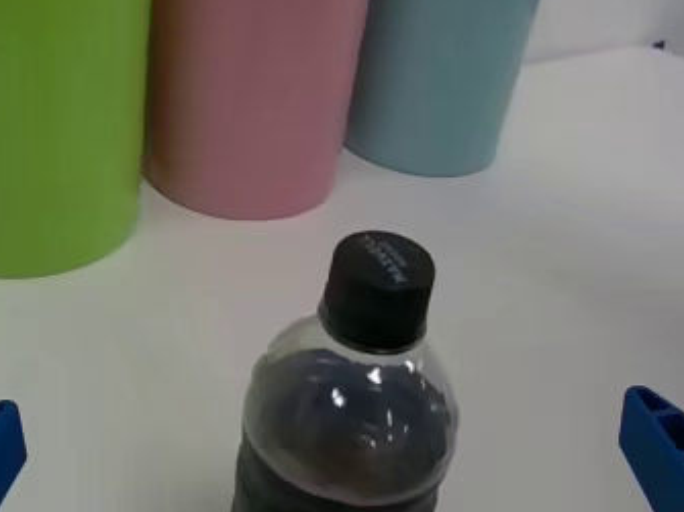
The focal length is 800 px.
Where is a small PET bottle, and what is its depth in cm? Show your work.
Pixel: (339, 488)
Opposite edges: (237, 455), (441, 484)
Apparent size = sqrt((441 - 237)**2 + (484 - 455)**2) = 206 px
Physical size ~ 6.5 cm
Distance from the camera = focal length * physical size / apparent size = 800 * 6.5 / 206 = 25.2 cm
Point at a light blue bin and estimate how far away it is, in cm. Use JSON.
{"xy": [450, 21], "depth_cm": 60.9}
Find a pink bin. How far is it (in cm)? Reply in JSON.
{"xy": [260, 37], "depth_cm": 51.0}
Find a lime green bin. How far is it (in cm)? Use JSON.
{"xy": [3, 54], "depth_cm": 41.5}
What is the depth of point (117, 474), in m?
0.377
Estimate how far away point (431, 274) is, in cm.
22.7
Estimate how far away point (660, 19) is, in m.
1.086
